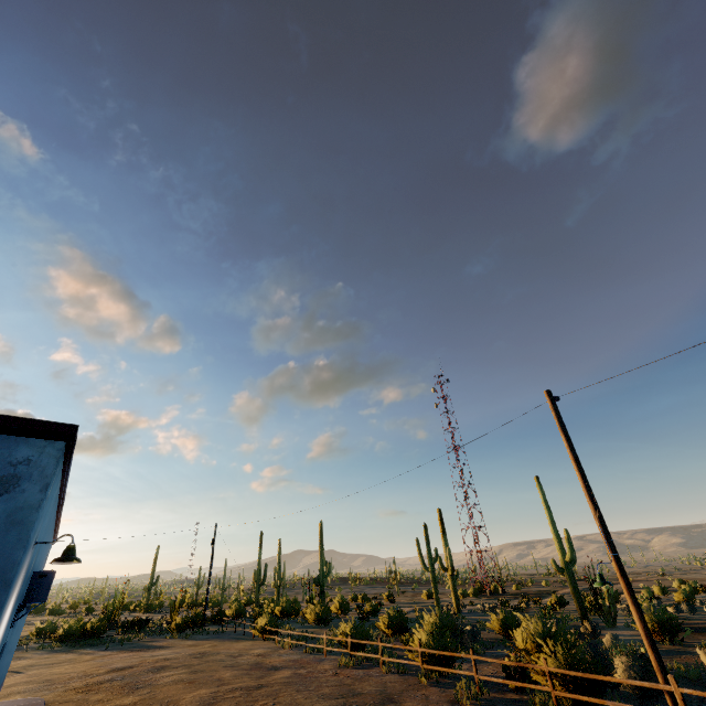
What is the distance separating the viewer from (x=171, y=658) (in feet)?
62.8

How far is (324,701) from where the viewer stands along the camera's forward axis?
10219 millimetres

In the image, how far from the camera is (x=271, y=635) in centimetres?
2397

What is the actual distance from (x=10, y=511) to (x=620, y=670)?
49.9 ft

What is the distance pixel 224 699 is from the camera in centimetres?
1070

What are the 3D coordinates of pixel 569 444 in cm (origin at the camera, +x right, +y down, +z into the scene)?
(616, 258, 1002)

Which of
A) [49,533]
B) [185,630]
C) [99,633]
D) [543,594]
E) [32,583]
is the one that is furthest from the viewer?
[543,594]

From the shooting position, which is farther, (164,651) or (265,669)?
(164,651)

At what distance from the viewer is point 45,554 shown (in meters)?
11.3

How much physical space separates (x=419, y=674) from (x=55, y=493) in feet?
42.7

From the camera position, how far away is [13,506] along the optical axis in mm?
4738

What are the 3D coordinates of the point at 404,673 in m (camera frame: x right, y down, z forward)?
(1.96, 12.24, 13.48)

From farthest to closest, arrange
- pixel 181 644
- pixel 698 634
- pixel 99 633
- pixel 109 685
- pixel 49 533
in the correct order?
pixel 99 633 → pixel 181 644 → pixel 698 634 → pixel 109 685 → pixel 49 533

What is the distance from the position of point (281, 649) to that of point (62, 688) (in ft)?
37.1

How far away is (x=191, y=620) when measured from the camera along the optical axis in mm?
32500

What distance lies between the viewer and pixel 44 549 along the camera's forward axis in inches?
382

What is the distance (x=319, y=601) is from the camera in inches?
1351

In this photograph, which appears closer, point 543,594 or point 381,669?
point 381,669

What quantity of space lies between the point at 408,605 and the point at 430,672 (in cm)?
5144

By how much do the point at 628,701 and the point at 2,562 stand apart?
14680mm

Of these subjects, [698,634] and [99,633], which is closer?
[698,634]

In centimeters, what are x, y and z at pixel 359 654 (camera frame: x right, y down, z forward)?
(26, 1316, 1540)

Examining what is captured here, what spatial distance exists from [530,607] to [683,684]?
1541 inches
